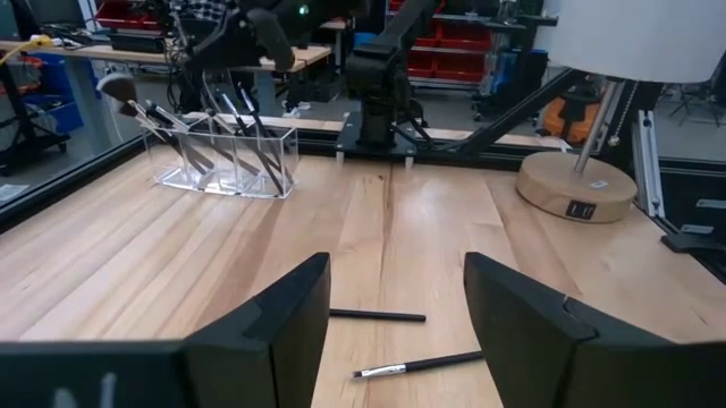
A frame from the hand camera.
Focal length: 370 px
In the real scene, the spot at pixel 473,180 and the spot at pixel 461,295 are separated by 24.8 centimeters, point to point.
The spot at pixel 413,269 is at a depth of 35.4 centimeters.
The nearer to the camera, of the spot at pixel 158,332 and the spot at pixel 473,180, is the spot at pixel 158,332.
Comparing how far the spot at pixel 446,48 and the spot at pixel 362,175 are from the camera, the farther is the spot at pixel 446,48.
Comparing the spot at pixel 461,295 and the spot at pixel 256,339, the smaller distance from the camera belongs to the spot at pixel 256,339.
